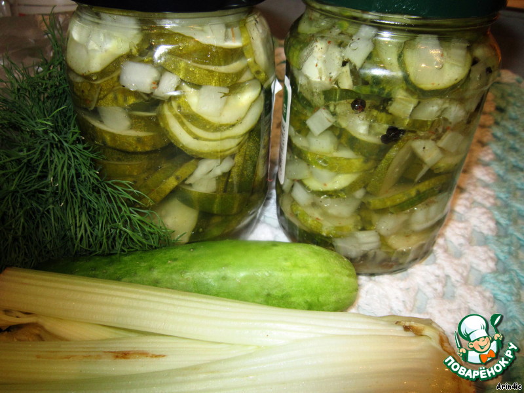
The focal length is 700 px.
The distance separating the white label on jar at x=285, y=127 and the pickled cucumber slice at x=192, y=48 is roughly seven centimetres.
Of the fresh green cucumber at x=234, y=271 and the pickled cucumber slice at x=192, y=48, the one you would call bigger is the fresh green cucumber.
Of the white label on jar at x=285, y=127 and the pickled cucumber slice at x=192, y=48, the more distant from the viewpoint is the white label on jar.
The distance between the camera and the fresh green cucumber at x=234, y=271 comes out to thirty centimetres.
